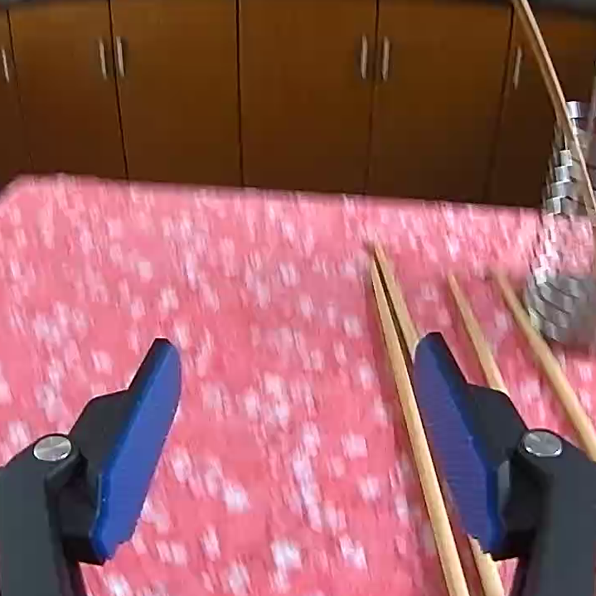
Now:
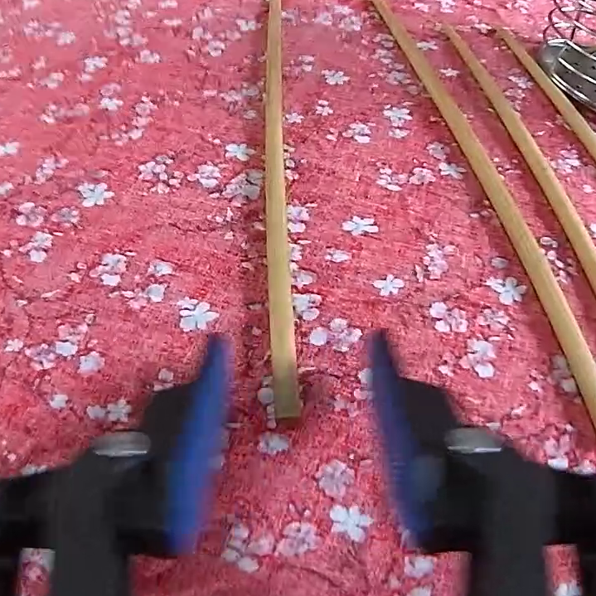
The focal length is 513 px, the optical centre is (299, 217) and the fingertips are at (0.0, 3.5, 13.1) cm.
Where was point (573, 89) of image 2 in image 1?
[547, 321]
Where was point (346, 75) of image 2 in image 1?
[360, 327]
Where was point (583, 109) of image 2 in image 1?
[552, 341]
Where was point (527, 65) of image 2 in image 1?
[511, 304]
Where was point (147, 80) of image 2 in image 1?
[209, 320]
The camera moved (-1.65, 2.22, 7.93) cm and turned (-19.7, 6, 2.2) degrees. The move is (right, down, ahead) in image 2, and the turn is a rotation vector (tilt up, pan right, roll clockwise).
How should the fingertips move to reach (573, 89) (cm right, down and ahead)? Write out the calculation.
Match in image 1: (547, 321)
Lens distortion: too large to triangulate
Estimated depth ≈ 22.7 cm
Right of the camera ≈ 13.8 cm
Down from the camera ≈ -6.5 cm
Offset = (right, down, depth) - fingertips = (13.8, -6.5, 22.7) - (0.0, 3.5, 13.1) = (13.8, -10.0, 9.6) cm
Is that point where the fingertips would close? no
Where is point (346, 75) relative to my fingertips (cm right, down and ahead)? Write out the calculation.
Match in image 1: (360, 327)
Lens distortion: too large to triangulate
Estimated depth ≈ 22.9 cm
Right of the camera ≈ 2.2 cm
Down from the camera ≈ -6.5 cm
Offset = (right, down, depth) - fingertips = (2.2, -6.5, 22.9) - (0.0, 3.5, 13.1) = (2.2, -10.0, 9.8) cm
Is that point where the fingertips would close? no
